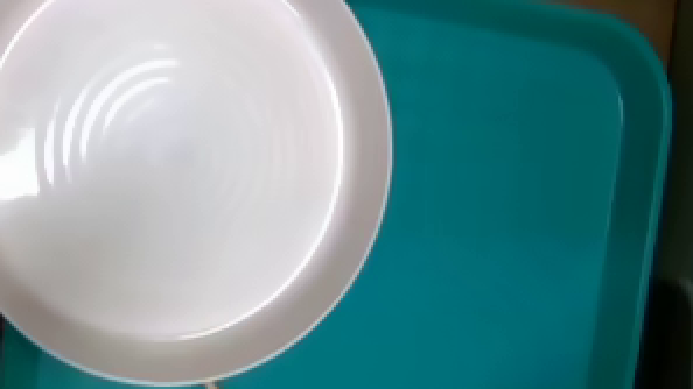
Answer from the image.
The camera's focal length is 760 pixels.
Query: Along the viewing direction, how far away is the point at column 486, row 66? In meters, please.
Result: approx. 0.382 meters
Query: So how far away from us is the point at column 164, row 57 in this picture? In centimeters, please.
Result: approx. 30.3 centimeters
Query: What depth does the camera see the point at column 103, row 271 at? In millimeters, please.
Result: approx. 298 millimeters
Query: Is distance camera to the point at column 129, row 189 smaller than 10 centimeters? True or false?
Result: false
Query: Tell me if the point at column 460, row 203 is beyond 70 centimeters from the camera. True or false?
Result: false
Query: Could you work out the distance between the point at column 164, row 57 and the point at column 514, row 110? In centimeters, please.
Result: approx. 17.6 centimeters
